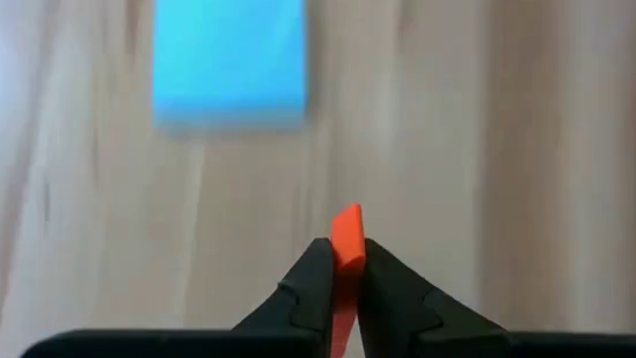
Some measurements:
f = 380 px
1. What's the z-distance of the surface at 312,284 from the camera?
74 millimetres
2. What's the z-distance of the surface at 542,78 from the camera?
188 millimetres
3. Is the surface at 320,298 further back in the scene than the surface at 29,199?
no
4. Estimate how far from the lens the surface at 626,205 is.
177 millimetres
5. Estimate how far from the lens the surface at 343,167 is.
182 millimetres
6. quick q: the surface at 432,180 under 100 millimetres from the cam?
no
